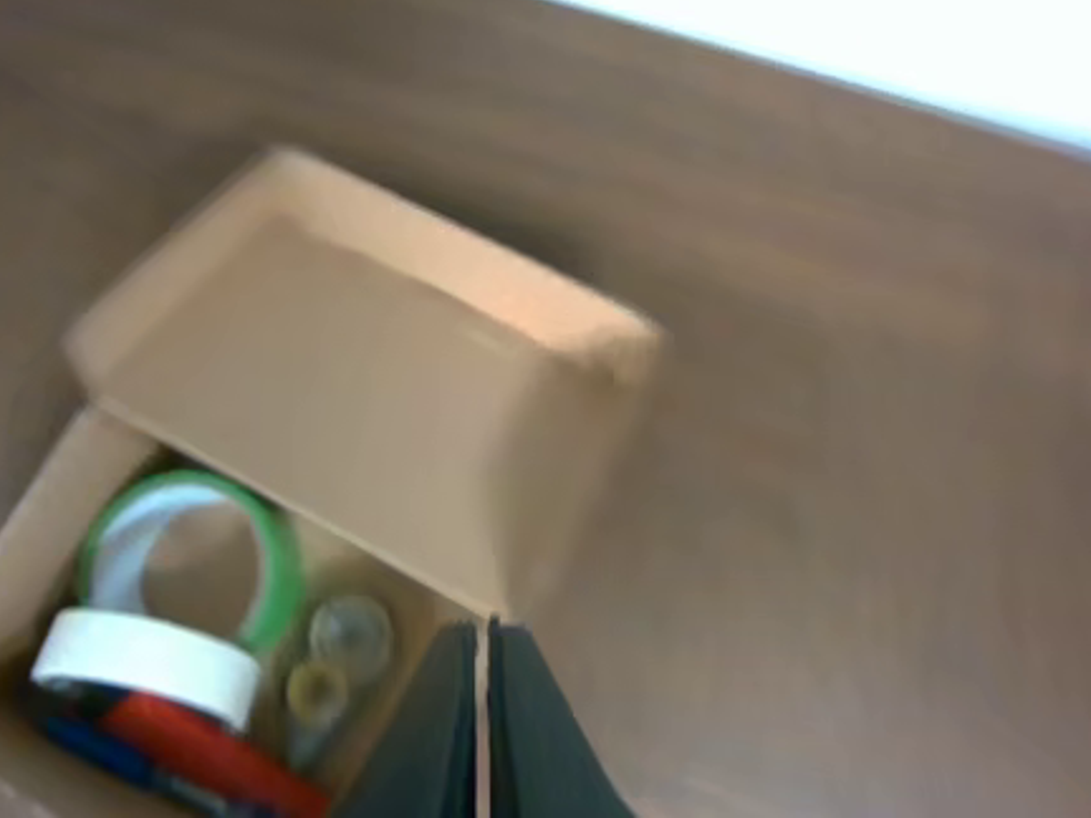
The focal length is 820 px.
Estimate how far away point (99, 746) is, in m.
0.34
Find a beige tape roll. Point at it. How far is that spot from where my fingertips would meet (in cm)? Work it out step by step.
Where the fingertips would meet: at (483, 661), depth ≈ 9.5 cm
Beige tape roll: at (114, 650), depth ≈ 31.1 cm
Ahead = object depth − fingertip depth = 31.1 − 9.5 = 21.6 cm
Right of the fingertips ≈ -14.1 cm
Down from the fingertips ≈ 7.6 cm
Total distance = √(ahead² + right² + down²) = √(21.6² + (-14.1)² + 7.6²) = 26.9 cm
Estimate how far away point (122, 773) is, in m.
0.34
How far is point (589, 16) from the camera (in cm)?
50.1
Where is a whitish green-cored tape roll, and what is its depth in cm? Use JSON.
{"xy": [170, 493], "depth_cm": 38.3}
